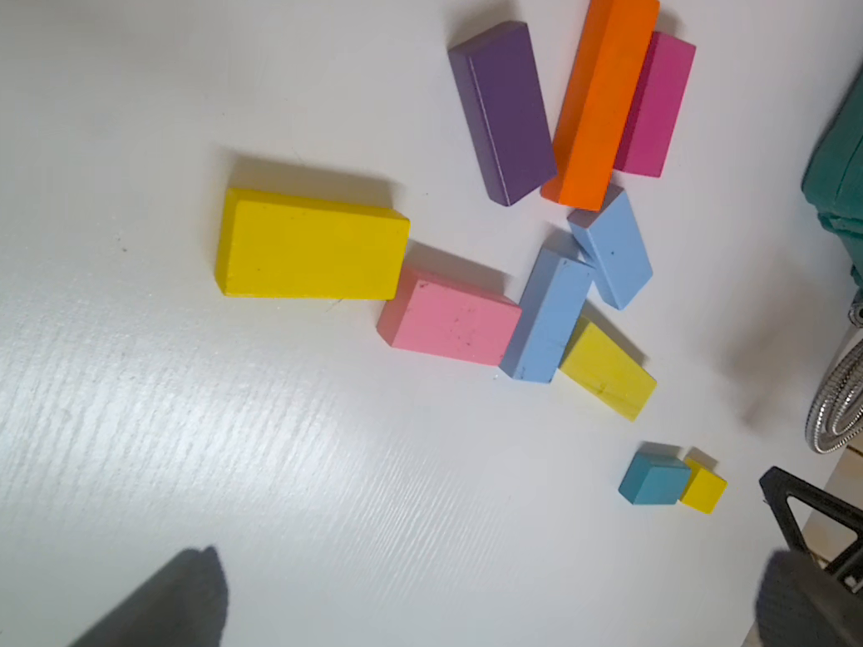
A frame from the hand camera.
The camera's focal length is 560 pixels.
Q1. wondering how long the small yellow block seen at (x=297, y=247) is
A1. around 6.0 cm

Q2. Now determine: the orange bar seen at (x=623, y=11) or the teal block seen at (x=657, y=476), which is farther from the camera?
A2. The teal block is the more distant one.

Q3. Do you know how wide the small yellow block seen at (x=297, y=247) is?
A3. I'd say 3.1 cm.

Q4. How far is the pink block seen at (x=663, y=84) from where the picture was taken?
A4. Roughly 25.6 cm from the viewpoint.

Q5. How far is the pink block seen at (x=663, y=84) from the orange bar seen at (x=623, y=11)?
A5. Around 4.1 cm.

